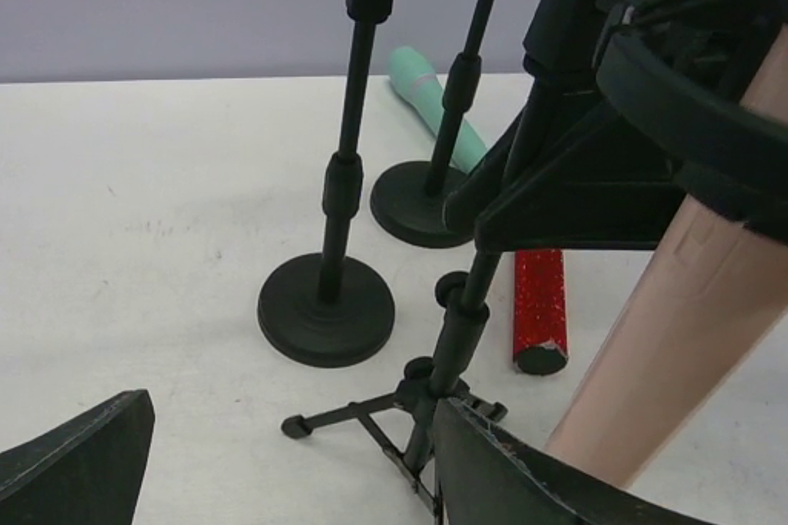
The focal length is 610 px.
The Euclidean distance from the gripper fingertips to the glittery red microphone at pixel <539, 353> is 13 inches.
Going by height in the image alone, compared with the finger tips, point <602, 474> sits lower.
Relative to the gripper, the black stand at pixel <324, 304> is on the right.
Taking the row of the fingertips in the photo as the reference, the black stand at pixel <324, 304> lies above it.
